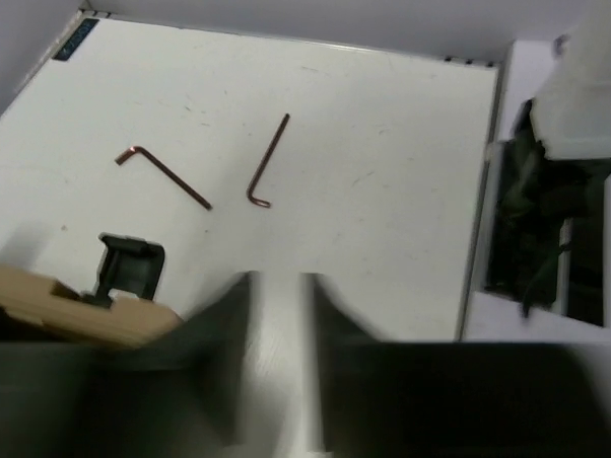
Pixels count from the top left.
Given the spot at pixel (537, 201) and the spot at pixel (37, 299), return the one farther from the camera. Answer: the spot at pixel (537, 201)
Is it more than 620 mm from the camera to the spot at pixel (367, 312)? Answer yes or no. Answer: no
Calculate the distance from the spot at pixel (37, 299) to the spot at pixel (137, 81). Answer: 454 mm
